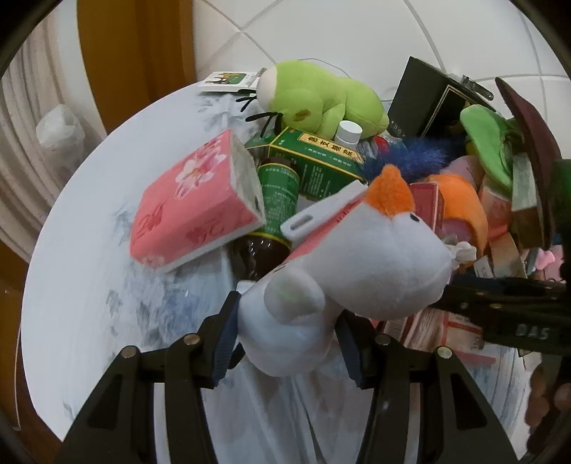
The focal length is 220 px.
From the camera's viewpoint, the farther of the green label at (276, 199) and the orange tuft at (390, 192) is the green label.
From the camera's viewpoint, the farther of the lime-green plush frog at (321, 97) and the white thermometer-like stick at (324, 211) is the lime-green plush frog.
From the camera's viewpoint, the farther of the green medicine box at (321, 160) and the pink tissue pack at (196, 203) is the green medicine box.
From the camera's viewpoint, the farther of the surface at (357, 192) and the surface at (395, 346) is the surface at (357, 192).
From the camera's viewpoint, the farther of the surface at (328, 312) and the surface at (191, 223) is the surface at (191, 223).
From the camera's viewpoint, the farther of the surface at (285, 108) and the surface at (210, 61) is the surface at (210, 61).
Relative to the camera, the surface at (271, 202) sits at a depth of 18.4 centimetres.
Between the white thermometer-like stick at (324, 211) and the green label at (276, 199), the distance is 4.3 centimetres.
